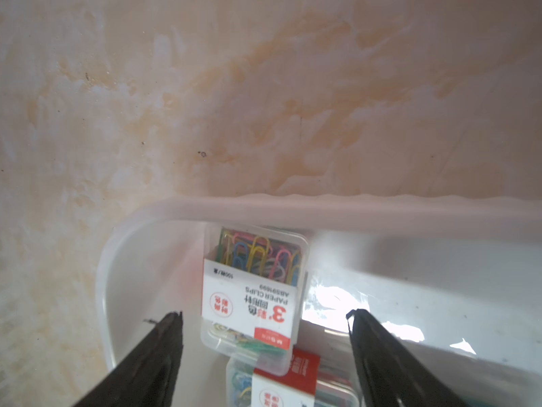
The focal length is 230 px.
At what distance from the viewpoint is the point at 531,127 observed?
87 millimetres

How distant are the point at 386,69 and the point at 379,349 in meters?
0.101

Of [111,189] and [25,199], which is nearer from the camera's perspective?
[111,189]

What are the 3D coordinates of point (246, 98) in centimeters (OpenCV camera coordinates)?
(-1.3, -5.2, 11.9)

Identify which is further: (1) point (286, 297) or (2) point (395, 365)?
(1) point (286, 297)

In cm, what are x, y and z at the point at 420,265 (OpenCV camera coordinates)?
(6.8, 2.6, 10.6)

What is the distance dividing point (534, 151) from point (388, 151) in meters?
0.050

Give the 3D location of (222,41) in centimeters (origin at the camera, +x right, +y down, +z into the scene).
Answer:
(-2.6, -7.9, 11.7)

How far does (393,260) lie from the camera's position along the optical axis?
4.34 inches

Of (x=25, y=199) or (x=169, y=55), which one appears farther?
(x=25, y=199)

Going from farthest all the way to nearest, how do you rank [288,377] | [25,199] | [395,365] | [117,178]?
1. [25,199]
2. [117,178]
3. [288,377]
4. [395,365]

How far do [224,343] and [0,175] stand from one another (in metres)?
0.264

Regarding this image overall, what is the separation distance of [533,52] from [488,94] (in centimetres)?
1.7

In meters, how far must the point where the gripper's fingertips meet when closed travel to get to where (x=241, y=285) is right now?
0.022

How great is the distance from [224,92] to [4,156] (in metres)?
0.231

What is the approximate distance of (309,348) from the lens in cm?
13.4

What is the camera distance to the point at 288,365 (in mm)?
116

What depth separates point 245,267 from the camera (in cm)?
10.8

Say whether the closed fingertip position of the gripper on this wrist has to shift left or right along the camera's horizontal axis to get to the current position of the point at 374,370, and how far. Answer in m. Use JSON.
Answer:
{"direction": "right", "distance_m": 0.038}

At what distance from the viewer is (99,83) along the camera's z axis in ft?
0.486

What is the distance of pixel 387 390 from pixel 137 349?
0.083 meters

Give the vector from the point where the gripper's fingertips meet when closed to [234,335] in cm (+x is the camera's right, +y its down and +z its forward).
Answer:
(-1.8, 1.7, 2.7)

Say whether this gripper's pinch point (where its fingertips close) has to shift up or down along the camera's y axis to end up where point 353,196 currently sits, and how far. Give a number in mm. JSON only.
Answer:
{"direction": "up", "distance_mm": 52}

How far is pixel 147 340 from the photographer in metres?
0.075

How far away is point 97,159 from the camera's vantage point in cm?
16.4

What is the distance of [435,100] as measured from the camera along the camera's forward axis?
0.311ft

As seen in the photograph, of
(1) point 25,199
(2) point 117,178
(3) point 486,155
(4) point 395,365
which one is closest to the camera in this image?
(4) point 395,365
